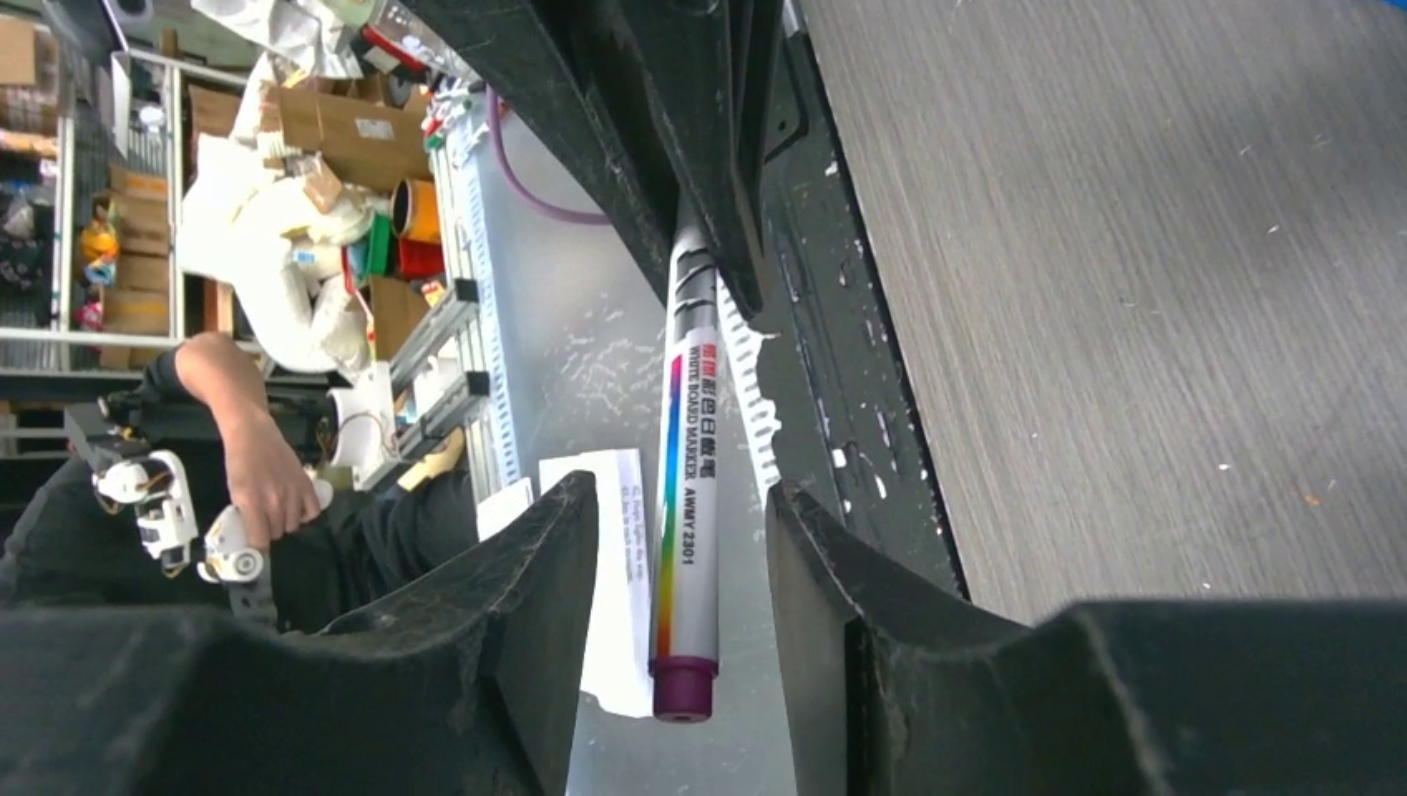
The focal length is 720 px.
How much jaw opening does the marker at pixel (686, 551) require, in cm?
1.0 cm
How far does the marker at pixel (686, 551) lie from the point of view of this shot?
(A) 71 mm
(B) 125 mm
(B)
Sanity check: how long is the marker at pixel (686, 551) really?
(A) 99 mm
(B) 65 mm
(A)
